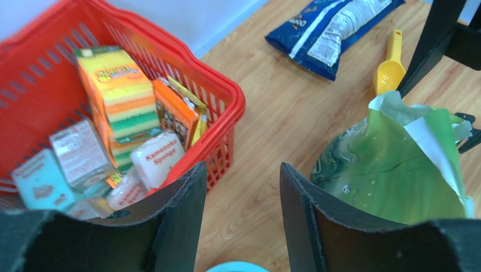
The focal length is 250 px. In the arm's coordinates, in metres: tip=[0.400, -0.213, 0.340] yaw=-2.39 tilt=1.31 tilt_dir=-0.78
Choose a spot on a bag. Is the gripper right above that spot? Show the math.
Bag: at (388, 169)
Where the gripper would land: (264, 220)
Error right in the image: about 0.133 m
Error up in the image: about 0.029 m
Image right, in the arm's axes = (cos(yaw), sin(yaw)) = (cos(-2.39), sin(-2.39)) = (-0.731, -0.683)
Image up, in the arm's axes = (-sin(yaw), cos(yaw)) = (0.683, -0.731)
Move = error right * image right + error up * image up = 0.133 * (-0.731, -0.683) + 0.029 * (0.683, -0.731) = (-0.077, -0.112) m
New position = tip + move = (0.400, -0.213) + (-0.077, -0.112) = (0.323, -0.325) m
Length of the move = sqrt((-0.077)^2 + (-0.112)^2) = 0.136 m
Lined up (within 0.02 m)? 0.136 >= 0.02, so no
